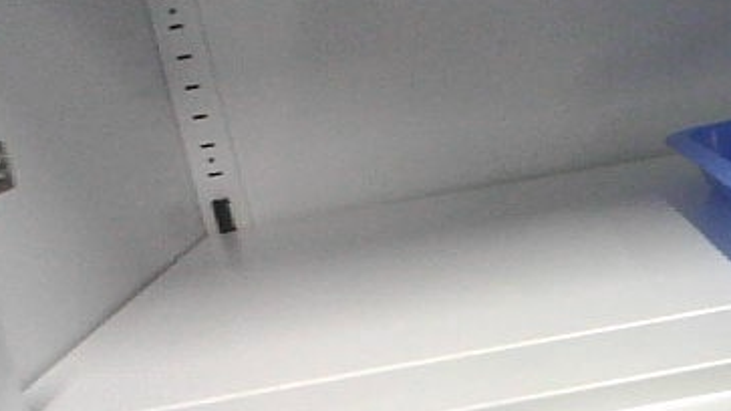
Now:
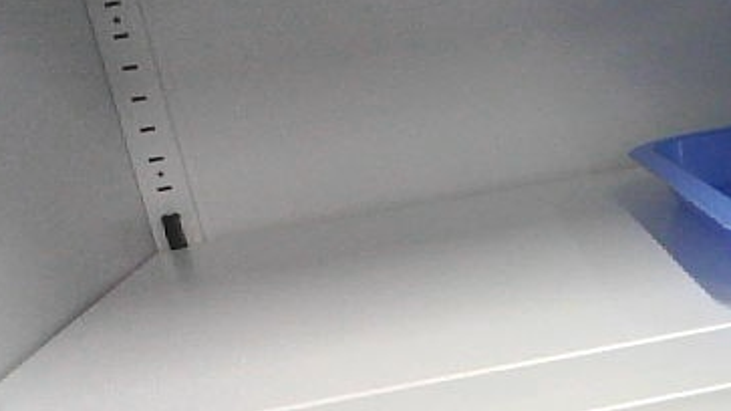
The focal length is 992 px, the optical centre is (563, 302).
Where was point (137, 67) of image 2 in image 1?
[191, 56]
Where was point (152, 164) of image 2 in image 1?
[203, 150]
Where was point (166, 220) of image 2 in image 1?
[216, 205]
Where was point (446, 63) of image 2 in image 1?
[485, 53]
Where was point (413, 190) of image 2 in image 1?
[452, 177]
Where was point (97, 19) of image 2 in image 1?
[154, 10]
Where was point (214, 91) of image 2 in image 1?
[262, 81]
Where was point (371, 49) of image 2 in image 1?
[413, 40]
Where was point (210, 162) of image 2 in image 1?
[257, 149]
